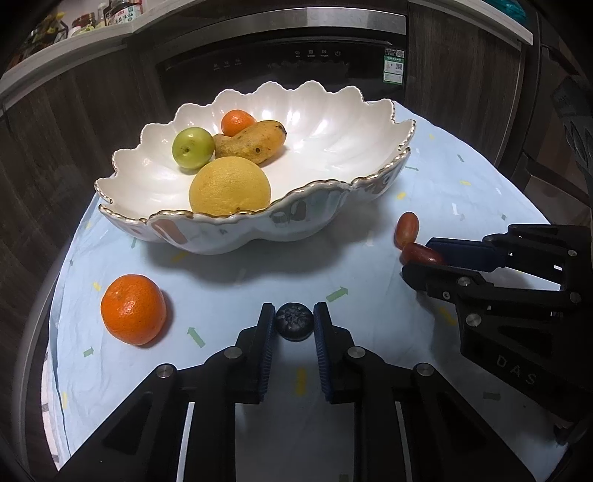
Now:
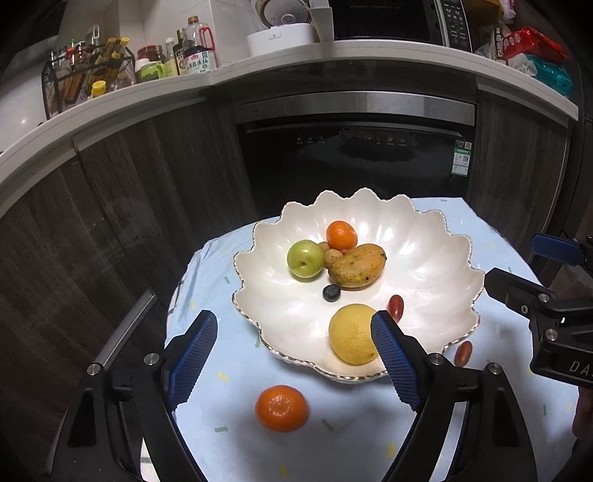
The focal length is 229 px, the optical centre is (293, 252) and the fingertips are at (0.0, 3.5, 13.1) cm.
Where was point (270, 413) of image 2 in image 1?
[113, 312]
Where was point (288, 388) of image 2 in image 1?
[136, 275]
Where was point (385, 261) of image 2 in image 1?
[285, 135]
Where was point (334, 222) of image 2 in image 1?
[230, 111]
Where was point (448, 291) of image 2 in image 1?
[369, 157]
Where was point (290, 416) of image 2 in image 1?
[137, 315]
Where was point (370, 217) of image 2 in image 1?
[277, 108]
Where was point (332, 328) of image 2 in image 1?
[189, 187]
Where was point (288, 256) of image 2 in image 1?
[172, 147]
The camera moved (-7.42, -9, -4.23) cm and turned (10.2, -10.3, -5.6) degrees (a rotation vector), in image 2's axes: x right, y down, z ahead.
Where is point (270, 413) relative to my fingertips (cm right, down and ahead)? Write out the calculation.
Match in image 1: (113, 312)
Lens distortion: too large to triangulate
Estimated depth ≈ 15.2 cm
Right of the camera ≈ -1.9 cm
Down from the camera ≈ 13.2 cm
Offset = (right, down, depth) − fingertips = (-1.9, 13.2, 15.2) − (0.0, 3.5, 13.1) = (-1.9, 9.7, 2.1) cm
Would the fingertips close on that exact spot? no
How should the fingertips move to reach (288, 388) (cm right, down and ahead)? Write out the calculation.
Match in image 1: (136, 275)
Lens distortion: too large to triangulate
Estimated depth ≈ 17.4 cm
Right of the camera ≈ -0.5 cm
Down from the camera ≈ 11.8 cm
Offset = (right, down, depth) − fingertips = (-0.5, 11.8, 17.4) − (0.0, 3.5, 13.1) = (-0.5, 8.3, 4.3) cm
Would the fingertips close on that exact spot? no
